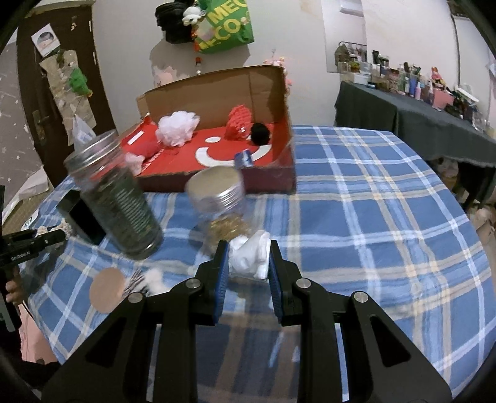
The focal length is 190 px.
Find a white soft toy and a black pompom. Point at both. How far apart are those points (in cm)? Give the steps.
White soft toy: pixel (251, 254), depth ≈ 11.2 cm
Black pompom: pixel (260, 133), depth ≈ 31.7 cm
Gap across the image ≈ 14.7 cm
Depth gap = 31.7 − 11.2 = 20.5 cm
Distance = √(gap across the image² + depth gap²) = √(14.7² + 20.5²) = 25.2 cm
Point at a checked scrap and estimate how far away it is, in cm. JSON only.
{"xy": [136, 283], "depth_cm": 14.1}
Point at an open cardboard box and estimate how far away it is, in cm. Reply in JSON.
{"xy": [217, 93], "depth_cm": 39.0}
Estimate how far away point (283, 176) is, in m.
0.207
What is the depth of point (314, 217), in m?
0.192
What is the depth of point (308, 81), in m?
1.006
